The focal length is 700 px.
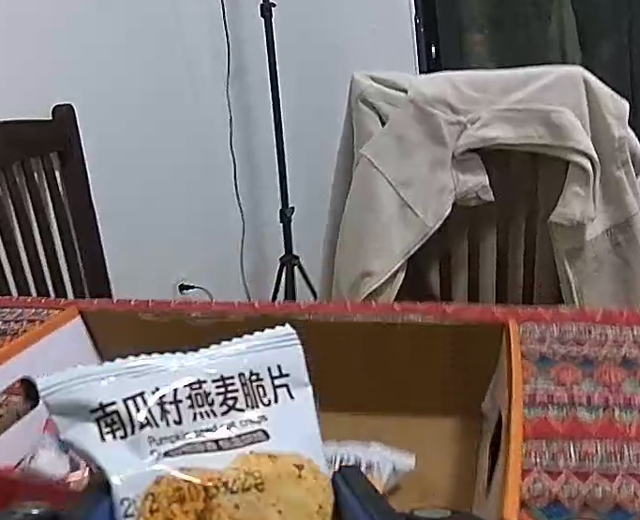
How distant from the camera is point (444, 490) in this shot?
38.3 centimetres

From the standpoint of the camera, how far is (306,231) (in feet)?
6.446

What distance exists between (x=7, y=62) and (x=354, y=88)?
61.4cm

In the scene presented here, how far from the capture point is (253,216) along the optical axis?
195.5 centimetres

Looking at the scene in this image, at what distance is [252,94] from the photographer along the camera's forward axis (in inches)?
73.28

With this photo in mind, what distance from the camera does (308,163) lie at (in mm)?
1924

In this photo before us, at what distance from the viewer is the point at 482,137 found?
1.148 m

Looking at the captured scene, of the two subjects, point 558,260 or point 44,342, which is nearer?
point 44,342

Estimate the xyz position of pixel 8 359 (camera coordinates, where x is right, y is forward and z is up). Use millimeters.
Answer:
(-211, 438, -66)

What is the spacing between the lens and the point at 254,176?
1.923m

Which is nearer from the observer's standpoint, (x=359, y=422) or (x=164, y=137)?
(x=359, y=422)

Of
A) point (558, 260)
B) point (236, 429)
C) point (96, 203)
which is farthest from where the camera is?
point (96, 203)

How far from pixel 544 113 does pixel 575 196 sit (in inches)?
5.69

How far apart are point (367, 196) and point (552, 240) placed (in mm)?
327

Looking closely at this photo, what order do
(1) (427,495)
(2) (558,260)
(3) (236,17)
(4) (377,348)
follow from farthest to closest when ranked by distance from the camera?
1. (3) (236,17)
2. (2) (558,260)
3. (4) (377,348)
4. (1) (427,495)

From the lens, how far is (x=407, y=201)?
118.4 centimetres

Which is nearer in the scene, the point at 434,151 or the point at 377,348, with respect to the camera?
the point at 377,348

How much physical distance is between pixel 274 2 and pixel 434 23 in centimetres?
45.6

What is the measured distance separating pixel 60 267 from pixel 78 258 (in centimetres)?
5.1

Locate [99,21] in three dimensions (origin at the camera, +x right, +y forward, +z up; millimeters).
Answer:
(-454, 1372, 517)

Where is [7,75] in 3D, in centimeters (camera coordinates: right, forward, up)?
(-53.8, 110.7, 33.4)

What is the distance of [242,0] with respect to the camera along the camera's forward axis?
179.5 cm

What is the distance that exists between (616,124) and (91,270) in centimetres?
98.7
